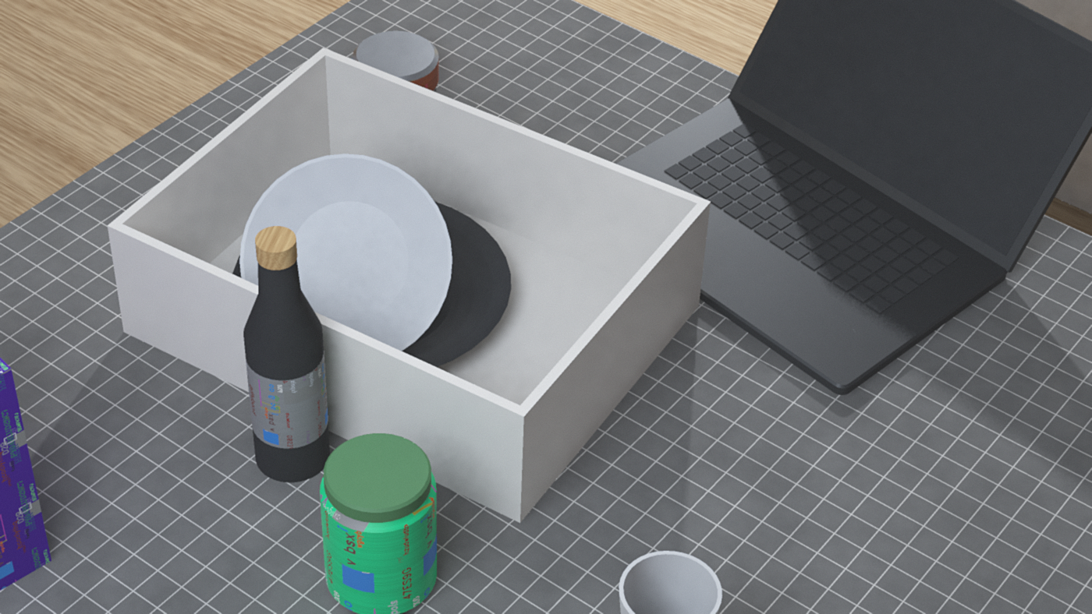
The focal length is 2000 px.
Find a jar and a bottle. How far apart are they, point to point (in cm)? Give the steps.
Jar: at (379, 524), depth ≈ 142.8 cm
Bottle: at (285, 366), depth ≈ 150.8 cm
Offset in the image plane ≈ 13.5 cm
Depth offset = 150.8 − 142.8 = 8.0 cm
Straight-line distance = √(offset in the image plane² + depth offset²) = √(13.5² + 8.0²) = 15.7 cm
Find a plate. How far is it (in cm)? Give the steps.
Pixel: (359, 244)
Opposite edges: (262, 196), (448, 281)
Apparent size = √((448 − 262)² + (281 − 196)²) = 205 px
Physical size ≈ 17.2 cm
Depth = focal length × physical size ÷ apparent size = 2000 × 17.2 ÷ 205 = 167.8 cm
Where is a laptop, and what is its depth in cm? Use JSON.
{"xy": [877, 171], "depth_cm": 187.3}
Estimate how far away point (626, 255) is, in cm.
176.3
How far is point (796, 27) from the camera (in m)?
1.930
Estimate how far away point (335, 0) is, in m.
3.190
